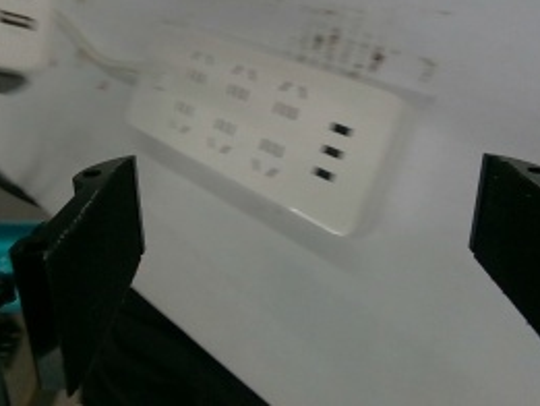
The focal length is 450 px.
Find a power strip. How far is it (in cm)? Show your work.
Position in the image: (286, 125)
Endpoints: (238, 180), (285, 61)
Apparent size = sqrt((285 - 238)**2 + (180 - 61)**2) = 128 px
Real size ~ 8.4 cm
Distance from the camera = focal length * real size / apparent size = 450 * 8.4 / 128 = 29.5 cm
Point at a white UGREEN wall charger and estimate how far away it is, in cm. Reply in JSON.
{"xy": [13, 1], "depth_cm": 19.0}
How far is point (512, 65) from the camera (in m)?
0.244
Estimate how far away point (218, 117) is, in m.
0.316
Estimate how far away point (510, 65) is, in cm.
24.4
